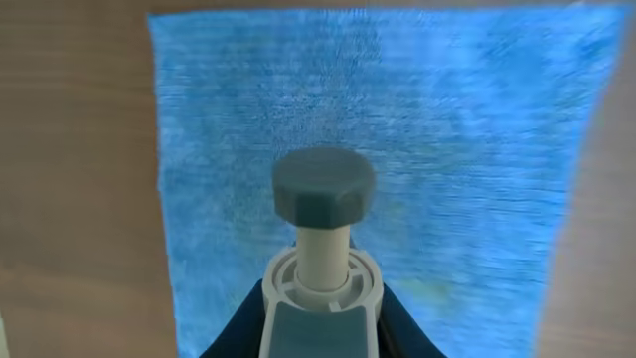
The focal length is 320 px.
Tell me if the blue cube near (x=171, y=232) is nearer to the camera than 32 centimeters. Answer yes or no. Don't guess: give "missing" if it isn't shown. missing
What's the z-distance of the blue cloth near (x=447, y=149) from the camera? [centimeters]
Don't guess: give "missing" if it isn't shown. About 21.9 centimeters.
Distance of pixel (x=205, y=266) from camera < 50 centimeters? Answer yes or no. Yes.
